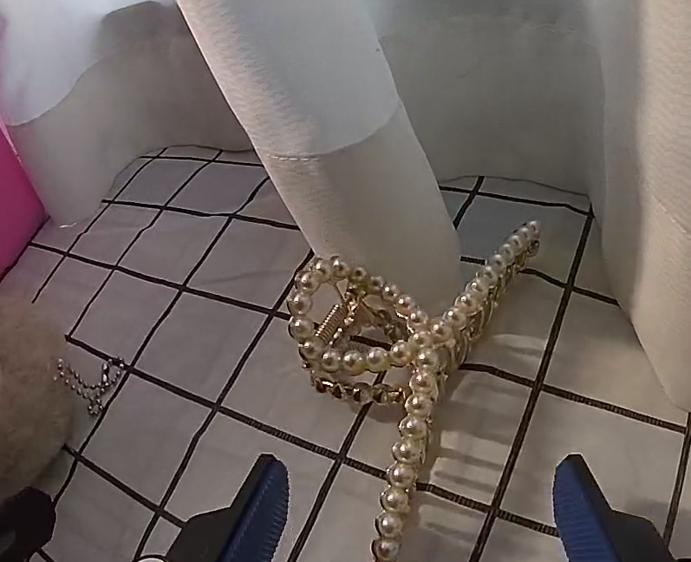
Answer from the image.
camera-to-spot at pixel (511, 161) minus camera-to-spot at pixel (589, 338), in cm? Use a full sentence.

Taking the spot at pixel (589, 338) as the reference, the spot at pixel (511, 161) is farther away by 4.5 centimeters.

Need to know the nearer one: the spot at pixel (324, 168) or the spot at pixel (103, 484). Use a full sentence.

Depth-wise, of the spot at pixel (324, 168) and the spot at pixel (103, 484), the nearer is the spot at pixel (324, 168).

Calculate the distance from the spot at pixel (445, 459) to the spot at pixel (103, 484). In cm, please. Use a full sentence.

The distance from the spot at pixel (445, 459) to the spot at pixel (103, 484) is 11.6 centimeters.

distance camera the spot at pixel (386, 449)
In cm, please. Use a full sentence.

The distance between the lens and the spot at pixel (386, 449) is 14.7 centimeters.

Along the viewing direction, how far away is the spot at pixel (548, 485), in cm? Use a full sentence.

The range from the camera to the spot at pixel (548, 485) is 12.7 centimeters.

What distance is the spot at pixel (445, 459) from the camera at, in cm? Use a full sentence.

The distance from the camera to the spot at pixel (445, 459) is 13.8 centimeters.

